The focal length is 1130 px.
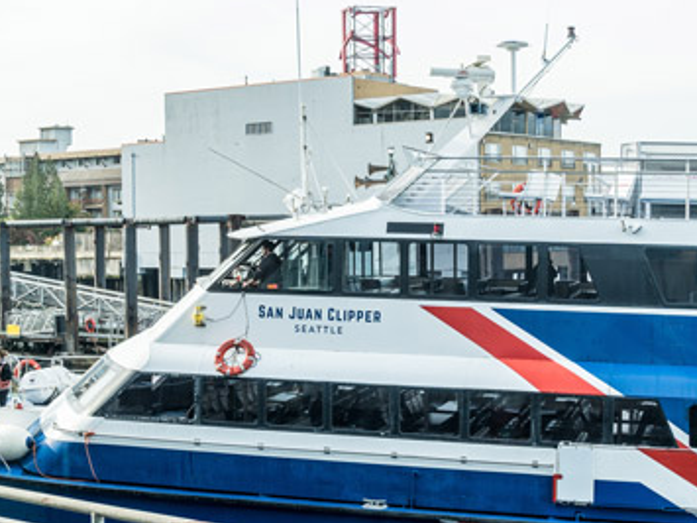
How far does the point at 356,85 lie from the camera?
189 ft

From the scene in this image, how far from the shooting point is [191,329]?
14.0 meters

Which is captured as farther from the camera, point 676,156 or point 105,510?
point 676,156

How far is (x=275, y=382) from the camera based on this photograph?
44.4ft

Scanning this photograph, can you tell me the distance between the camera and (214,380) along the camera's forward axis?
13661 millimetres

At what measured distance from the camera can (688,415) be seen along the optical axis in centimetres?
1291

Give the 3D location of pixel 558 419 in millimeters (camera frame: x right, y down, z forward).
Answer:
(2420, 1825, 13045)

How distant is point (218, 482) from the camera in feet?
44.2

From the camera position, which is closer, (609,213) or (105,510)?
(105,510)

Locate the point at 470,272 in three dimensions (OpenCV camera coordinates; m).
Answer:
(1.45, 0.13, 13.52)

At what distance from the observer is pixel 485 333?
13.4 m

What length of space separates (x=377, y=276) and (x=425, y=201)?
1139mm

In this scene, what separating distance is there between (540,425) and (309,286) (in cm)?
325

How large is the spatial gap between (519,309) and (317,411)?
269 cm

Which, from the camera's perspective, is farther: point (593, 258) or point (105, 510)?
point (593, 258)

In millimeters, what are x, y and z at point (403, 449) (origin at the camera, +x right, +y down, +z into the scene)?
(642, 2191, 13126)

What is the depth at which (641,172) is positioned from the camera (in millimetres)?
14145

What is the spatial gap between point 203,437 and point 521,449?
380 cm

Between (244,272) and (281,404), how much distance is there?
5.70ft

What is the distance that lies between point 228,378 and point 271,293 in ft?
3.83

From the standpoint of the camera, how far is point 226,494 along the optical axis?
1341 cm
